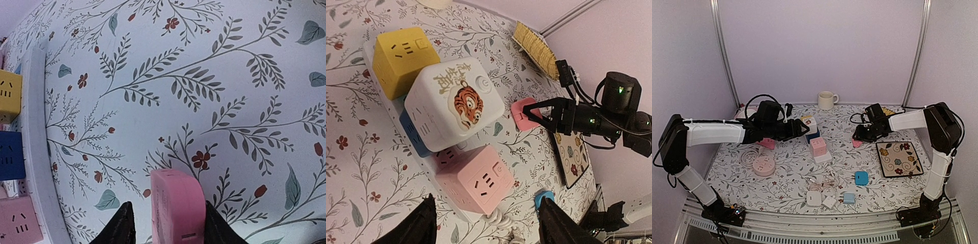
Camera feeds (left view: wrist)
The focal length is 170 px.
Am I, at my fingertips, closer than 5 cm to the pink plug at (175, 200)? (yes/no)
Yes
